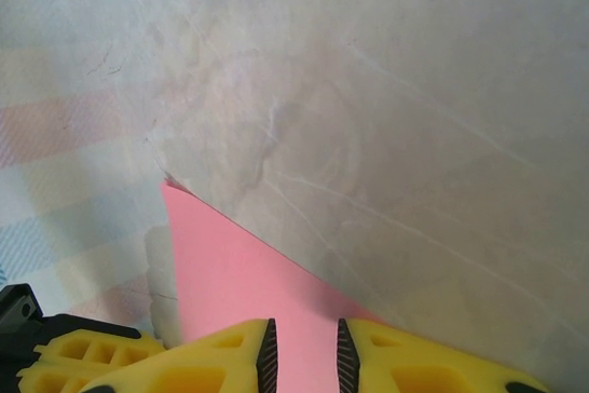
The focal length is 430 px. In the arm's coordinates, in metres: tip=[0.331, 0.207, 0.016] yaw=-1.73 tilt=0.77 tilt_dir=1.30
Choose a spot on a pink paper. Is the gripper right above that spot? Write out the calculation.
Pink paper: at (234, 280)
Going straight down, the gripper lands at: (328, 323)
Offset right in the image ≈ -0.036 m
Offset up in the image ≈ -0.005 m, ignoring height (the point only appears above the landing spot because of the viewpoint)
Image right, in the arm's axes = (cos(yaw), sin(yaw)) = (cos(-1.73), sin(-1.73)) = (-0.159, -0.987)
Image up, in the arm's axes = (-sin(yaw), cos(yaw)) = (0.987, -0.159)
Move = offset right × image right + offset up × image up = -0.036 × (-0.159, -0.987) + (-0.005) × (0.987, -0.159) = (0.001, 0.036) m
Goal = tip + move = (0.331, 0.207) + (0.001, 0.036) = (0.332, 0.243) m
Length of the move = √(0.001² + 0.036²) = 0.036 m
Lined up (within 0.02 m)? 0.036 ≥ 0.02, so no
